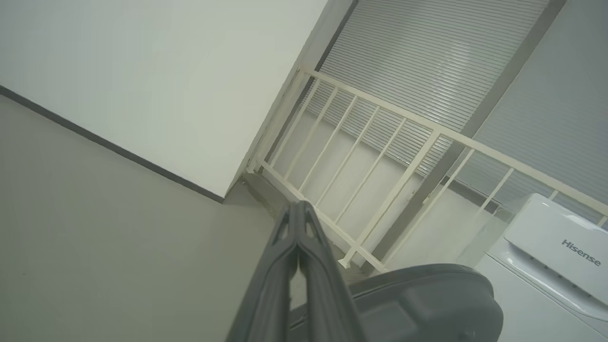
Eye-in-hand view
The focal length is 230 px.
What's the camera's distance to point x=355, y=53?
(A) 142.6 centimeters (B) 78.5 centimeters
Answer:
A
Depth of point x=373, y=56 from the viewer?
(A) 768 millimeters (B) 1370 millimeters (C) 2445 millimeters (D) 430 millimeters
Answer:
B
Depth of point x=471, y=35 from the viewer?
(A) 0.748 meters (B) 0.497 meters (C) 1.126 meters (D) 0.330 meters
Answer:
C
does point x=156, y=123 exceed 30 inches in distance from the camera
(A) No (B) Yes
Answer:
B
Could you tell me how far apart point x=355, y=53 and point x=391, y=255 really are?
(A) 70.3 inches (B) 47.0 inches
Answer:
B
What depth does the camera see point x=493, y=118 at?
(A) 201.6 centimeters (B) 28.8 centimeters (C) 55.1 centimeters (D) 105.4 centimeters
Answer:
D
